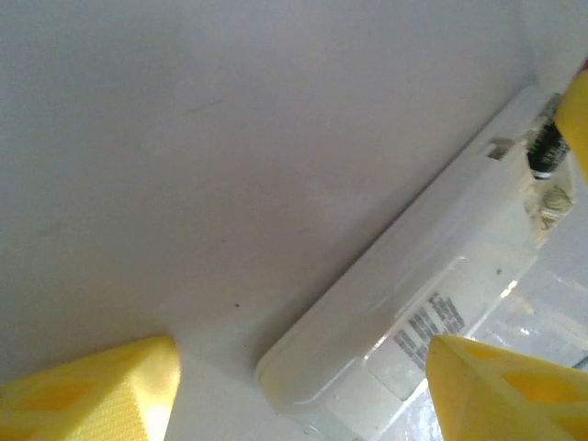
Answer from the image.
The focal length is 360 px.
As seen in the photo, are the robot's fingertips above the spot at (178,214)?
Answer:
no
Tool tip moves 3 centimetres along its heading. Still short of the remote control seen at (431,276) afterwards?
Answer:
no
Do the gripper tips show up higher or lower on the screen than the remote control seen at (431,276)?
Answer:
lower
